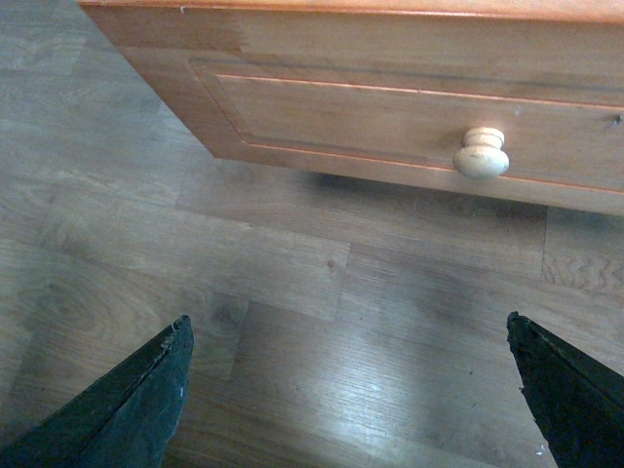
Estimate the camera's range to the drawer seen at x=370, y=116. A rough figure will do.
Approximately 8 inches.
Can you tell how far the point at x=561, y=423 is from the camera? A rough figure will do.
Approximately 3 inches.
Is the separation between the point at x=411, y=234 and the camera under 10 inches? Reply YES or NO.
NO.
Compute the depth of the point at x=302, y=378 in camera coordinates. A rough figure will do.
Approximately 19 inches.
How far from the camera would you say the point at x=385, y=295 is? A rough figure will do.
Approximately 20 inches.
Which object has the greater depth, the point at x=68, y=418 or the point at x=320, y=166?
The point at x=320, y=166.
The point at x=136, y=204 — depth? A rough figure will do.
Approximately 25 inches.
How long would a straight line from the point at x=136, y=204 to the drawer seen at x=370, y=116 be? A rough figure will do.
Approximately 21 inches.
